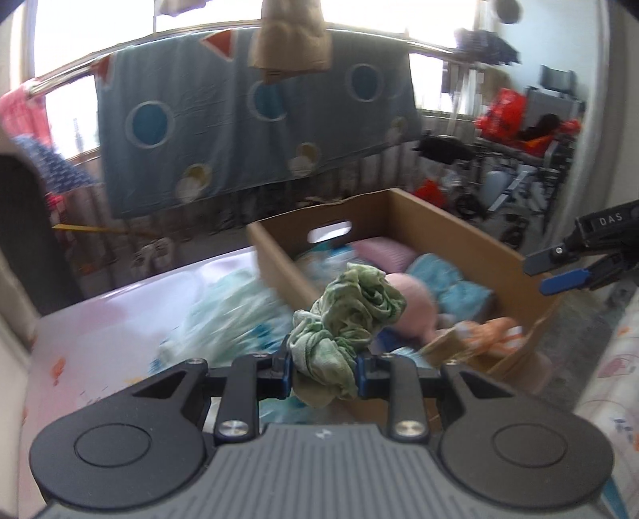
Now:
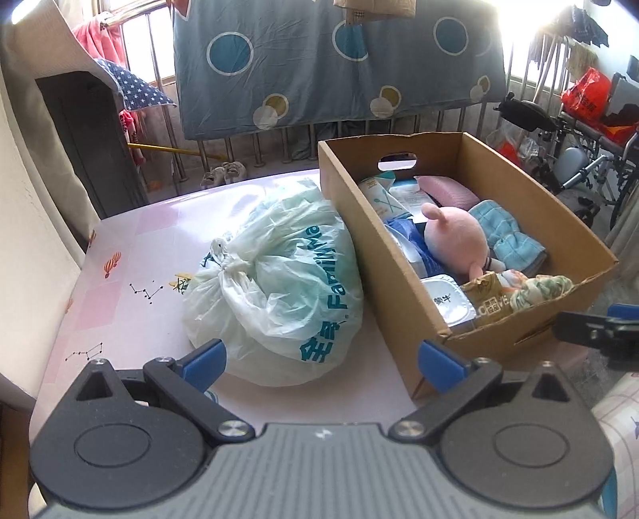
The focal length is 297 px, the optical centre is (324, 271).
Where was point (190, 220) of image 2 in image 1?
[130, 316]
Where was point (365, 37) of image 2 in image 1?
[281, 96]
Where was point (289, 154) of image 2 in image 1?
[215, 225]
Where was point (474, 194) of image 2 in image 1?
[411, 249]
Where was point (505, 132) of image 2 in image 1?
[424, 169]
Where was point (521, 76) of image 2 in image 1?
[434, 109]
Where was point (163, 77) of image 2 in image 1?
[87, 151]
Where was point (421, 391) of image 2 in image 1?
hidden
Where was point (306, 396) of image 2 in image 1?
hidden
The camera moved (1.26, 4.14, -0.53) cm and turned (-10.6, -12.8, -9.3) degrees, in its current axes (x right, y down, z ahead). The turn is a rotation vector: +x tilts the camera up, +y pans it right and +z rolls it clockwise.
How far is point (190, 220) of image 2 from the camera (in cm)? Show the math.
Same point in image 1: (130, 316)
Lens distortion: too large to triangulate
Estimated depth: about 51.7 cm
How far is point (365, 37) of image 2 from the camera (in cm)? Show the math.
Same point in image 1: (281, 96)
Lens distortion: too large to triangulate
Estimated depth: about 104.9 cm
